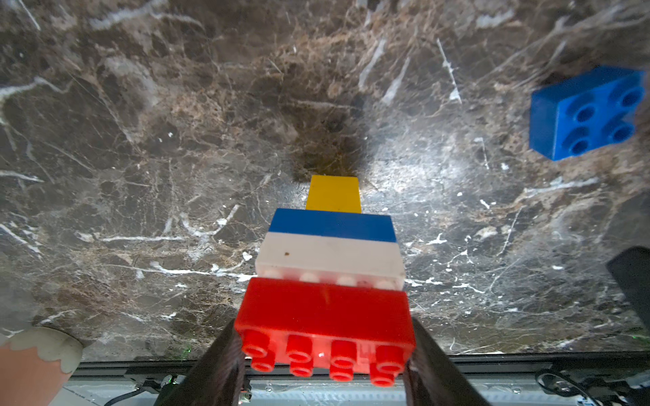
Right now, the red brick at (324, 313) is 1.8 centimeters from the gripper tips.
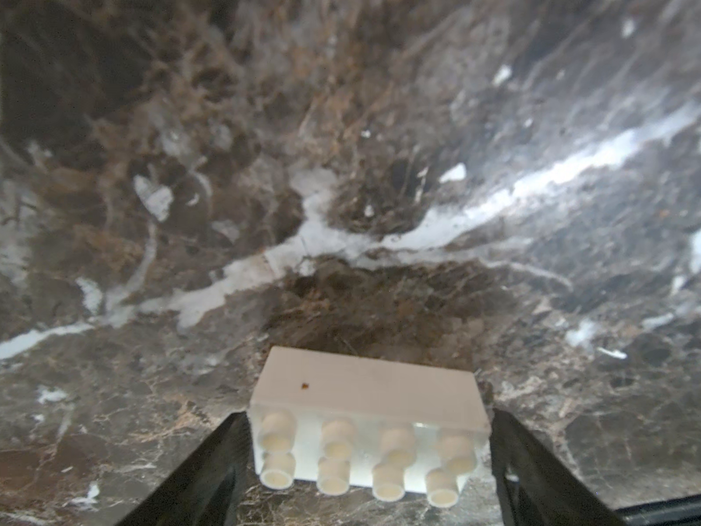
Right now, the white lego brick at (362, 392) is 2.1 centimeters from the gripper tips.
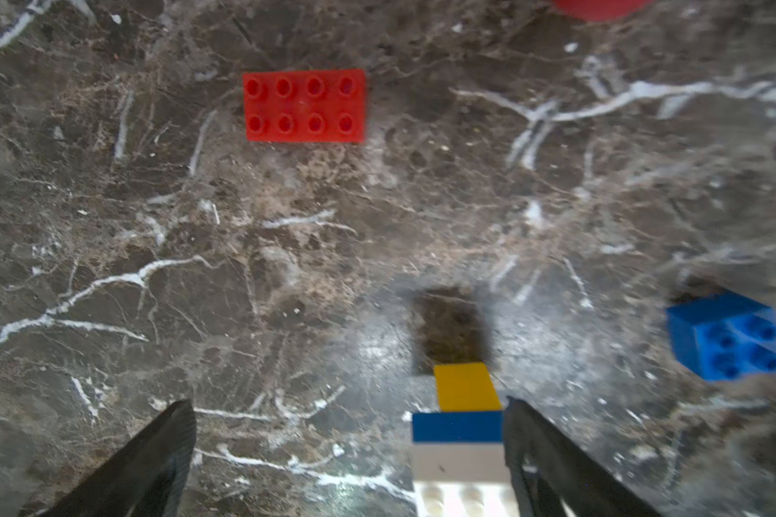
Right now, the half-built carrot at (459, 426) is 8.9 centimeters from the gripper tips.
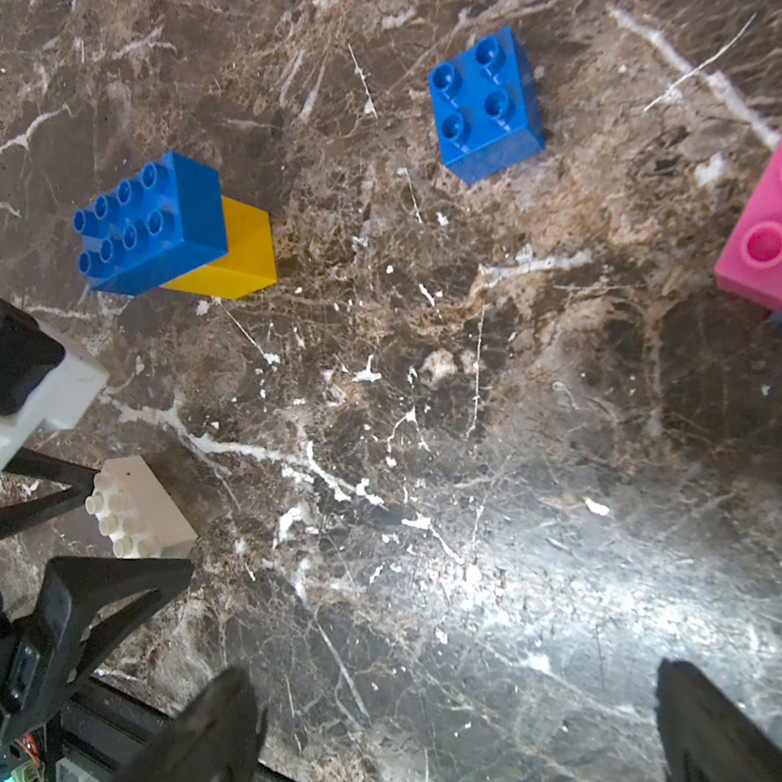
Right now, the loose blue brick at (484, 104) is 15.5 centimeters from the gripper tips.
